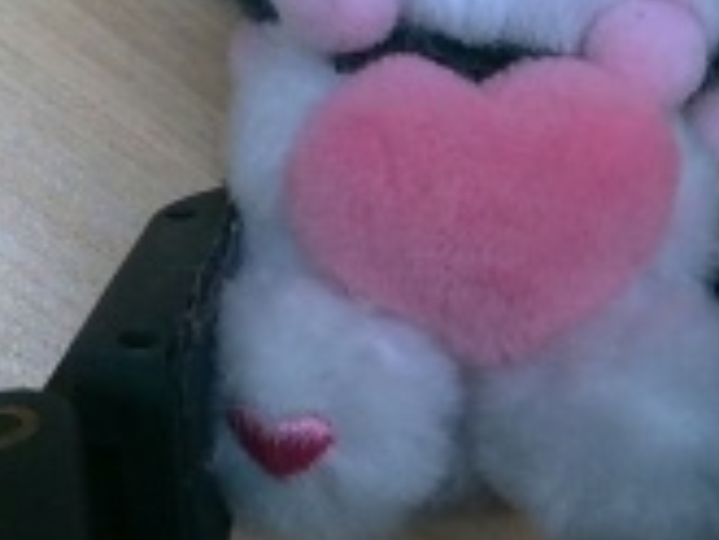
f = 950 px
### Which is nearer to us in this shot, the spot at pixel (x=350, y=367) or the spot at pixel (x=224, y=23)?
the spot at pixel (x=350, y=367)

### quick q: the spot at pixel (x=76, y=254) farther from cam than the spot at pixel (x=638, y=37)? Yes or no?
yes

### From the camera, how far is the spot at pixel (x=372, y=516) (mm)?
~75 mm

### The spot at pixel (x=429, y=315) — depth (mm)?
~71 mm

### What's the range from the camera to the spot at pixel (x=71, y=494) (mm)?
~63 mm

